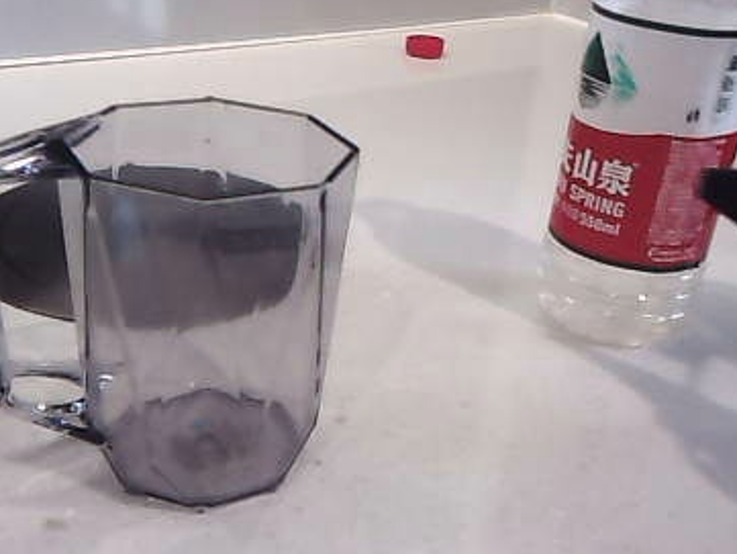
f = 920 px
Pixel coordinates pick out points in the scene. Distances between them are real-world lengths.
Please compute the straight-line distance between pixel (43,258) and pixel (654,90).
25.9 centimetres
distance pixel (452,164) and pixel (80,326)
34.3 centimetres
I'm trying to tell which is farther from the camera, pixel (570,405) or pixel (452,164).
pixel (452,164)
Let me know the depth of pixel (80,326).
25.5 centimetres
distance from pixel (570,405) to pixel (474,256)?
12.4 centimetres
